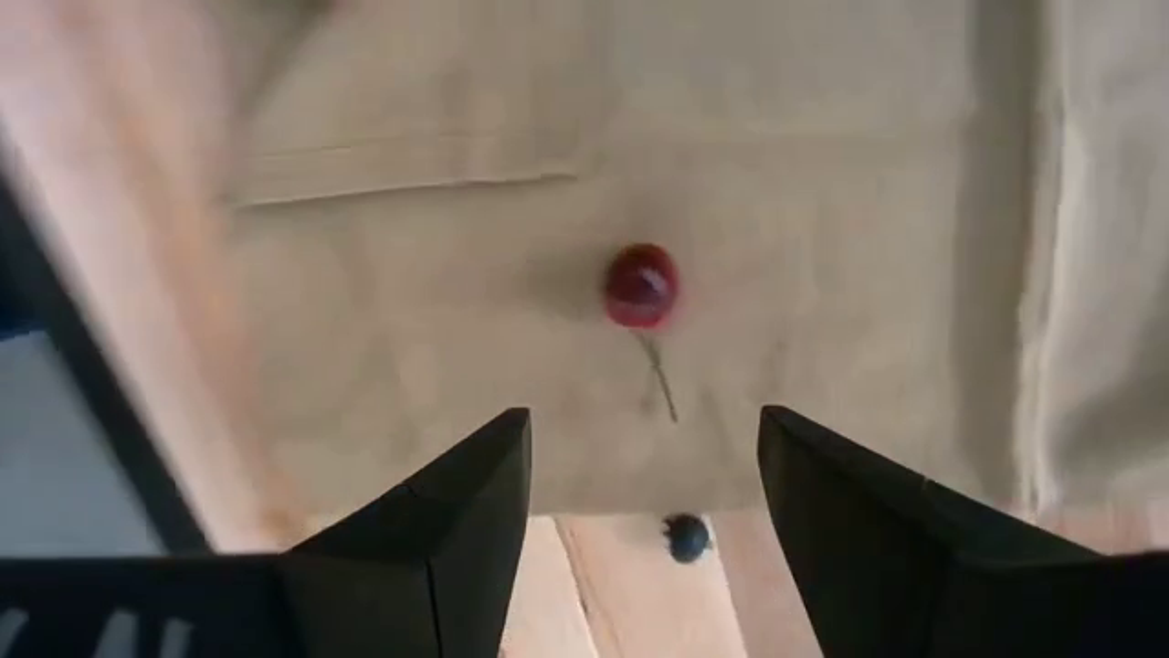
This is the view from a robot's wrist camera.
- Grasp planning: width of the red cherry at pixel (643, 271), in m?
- around 0.020 m
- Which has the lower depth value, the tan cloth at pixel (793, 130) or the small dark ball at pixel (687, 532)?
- the tan cloth
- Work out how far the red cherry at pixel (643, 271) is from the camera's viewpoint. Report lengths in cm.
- around 16.1 cm
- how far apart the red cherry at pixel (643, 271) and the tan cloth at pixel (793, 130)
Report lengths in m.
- around 0.054 m
